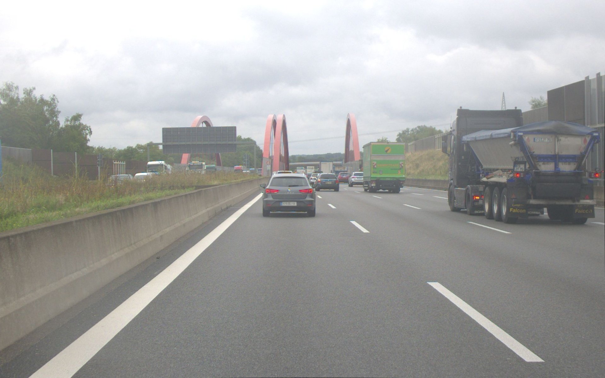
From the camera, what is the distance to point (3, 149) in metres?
59.8

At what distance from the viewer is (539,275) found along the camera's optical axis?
1561 cm

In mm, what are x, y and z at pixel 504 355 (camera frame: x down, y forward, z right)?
(1403, 8952, 1690)

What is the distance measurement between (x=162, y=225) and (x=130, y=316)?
29.1 feet

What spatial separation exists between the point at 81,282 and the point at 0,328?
3273 mm

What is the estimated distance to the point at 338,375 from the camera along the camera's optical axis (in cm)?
813

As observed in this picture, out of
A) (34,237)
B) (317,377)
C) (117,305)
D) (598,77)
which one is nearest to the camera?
(317,377)

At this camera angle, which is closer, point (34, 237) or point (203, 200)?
point (34, 237)

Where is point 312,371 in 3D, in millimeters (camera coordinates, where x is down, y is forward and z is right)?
(1386, 8095, 87)

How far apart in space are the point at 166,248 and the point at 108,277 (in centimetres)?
607

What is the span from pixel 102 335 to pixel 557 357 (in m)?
4.07

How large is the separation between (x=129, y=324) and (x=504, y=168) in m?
26.6

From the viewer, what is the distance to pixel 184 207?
24263mm

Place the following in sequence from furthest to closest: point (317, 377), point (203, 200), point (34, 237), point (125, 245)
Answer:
point (203, 200), point (125, 245), point (34, 237), point (317, 377)

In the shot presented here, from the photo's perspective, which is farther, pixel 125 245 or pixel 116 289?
pixel 125 245

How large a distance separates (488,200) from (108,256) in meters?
23.4

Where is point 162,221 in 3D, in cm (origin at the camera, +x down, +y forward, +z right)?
(67, 2009, -258)

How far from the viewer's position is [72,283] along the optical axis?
1171 centimetres

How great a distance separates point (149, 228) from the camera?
18480mm

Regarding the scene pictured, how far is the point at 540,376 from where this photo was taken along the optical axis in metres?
8.11

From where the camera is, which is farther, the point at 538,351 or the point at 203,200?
the point at 203,200

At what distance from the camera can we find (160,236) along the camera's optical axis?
19637 millimetres

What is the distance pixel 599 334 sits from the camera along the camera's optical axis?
33.5ft
